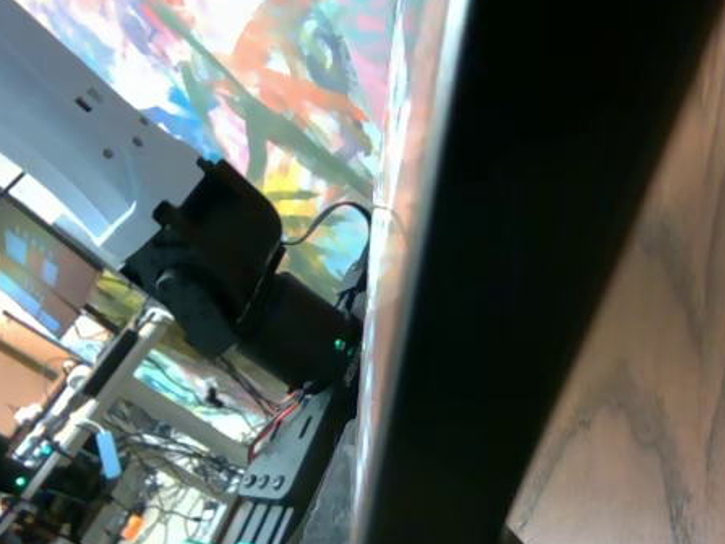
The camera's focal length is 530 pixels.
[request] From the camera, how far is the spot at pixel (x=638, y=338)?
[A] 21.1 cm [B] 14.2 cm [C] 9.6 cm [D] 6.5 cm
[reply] A
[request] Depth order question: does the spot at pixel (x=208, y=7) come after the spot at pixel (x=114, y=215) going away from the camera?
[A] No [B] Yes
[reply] B
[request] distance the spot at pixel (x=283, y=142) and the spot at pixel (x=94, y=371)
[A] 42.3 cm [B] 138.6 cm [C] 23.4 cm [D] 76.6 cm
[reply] D
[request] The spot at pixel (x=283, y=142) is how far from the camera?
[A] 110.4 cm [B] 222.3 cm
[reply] A
